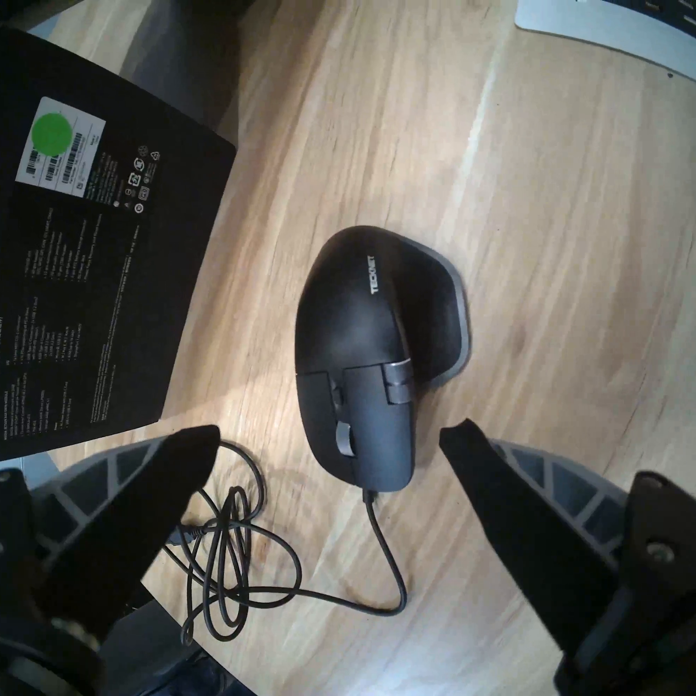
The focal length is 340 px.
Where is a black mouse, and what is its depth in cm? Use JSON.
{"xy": [380, 325], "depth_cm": 12.9}
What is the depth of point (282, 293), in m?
0.20
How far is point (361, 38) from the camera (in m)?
0.17
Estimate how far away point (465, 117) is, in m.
0.15
